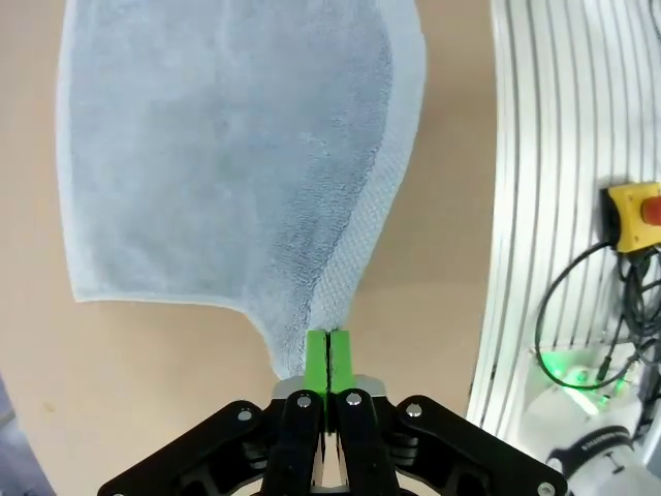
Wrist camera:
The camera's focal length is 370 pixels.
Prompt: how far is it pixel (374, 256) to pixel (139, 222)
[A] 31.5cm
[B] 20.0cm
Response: [B] 20.0cm

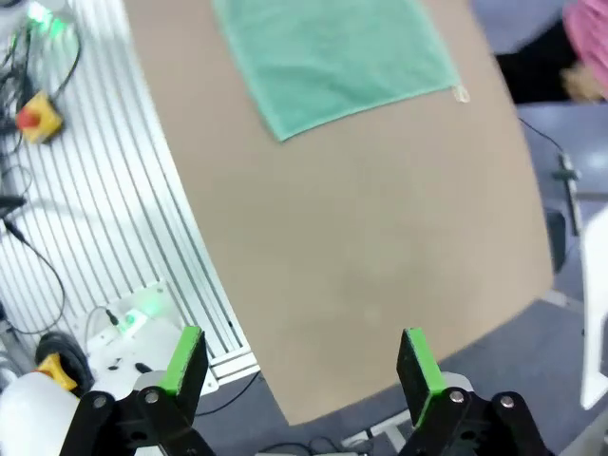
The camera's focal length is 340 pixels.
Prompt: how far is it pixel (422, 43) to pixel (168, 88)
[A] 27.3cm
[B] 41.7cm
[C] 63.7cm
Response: [B] 41.7cm

